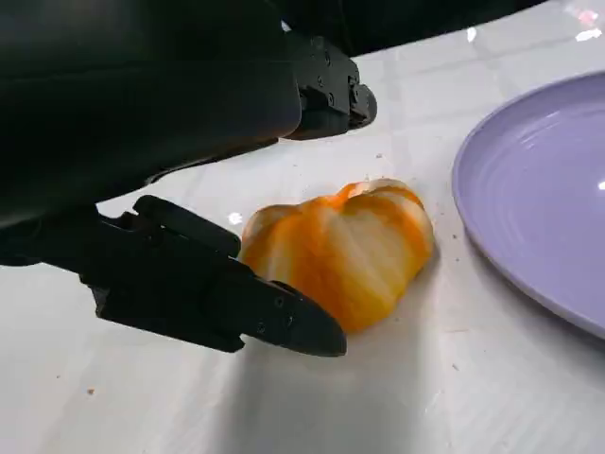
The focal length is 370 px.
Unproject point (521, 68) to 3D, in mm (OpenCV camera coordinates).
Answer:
(187, -141, 323)

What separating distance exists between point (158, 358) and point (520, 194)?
8.75 inches

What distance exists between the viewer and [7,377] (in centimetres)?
23.0

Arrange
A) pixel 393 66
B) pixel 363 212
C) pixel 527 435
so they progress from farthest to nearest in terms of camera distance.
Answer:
pixel 393 66 > pixel 363 212 > pixel 527 435

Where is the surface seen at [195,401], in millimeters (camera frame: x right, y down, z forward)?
(-55, 86, 183)

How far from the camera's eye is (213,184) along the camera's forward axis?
328 millimetres

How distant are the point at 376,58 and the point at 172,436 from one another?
0.420 m

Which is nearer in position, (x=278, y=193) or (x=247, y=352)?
(x=247, y=352)

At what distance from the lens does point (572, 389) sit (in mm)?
140

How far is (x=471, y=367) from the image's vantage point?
6.19 inches

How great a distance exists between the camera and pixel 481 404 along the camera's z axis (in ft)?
0.478

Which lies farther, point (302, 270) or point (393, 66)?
point (393, 66)

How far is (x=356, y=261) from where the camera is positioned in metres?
0.162

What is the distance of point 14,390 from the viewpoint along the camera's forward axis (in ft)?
0.726

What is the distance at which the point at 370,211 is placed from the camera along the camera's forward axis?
0.580 feet

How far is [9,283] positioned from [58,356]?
122 mm

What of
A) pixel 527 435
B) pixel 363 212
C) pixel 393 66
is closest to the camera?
pixel 527 435

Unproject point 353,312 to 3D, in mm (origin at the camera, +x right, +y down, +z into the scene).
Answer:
(20, 37, 163)

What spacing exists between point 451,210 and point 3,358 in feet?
1.001

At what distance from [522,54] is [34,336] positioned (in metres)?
0.461

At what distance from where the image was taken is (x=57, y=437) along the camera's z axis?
19.0 centimetres

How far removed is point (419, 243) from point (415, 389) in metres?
0.066
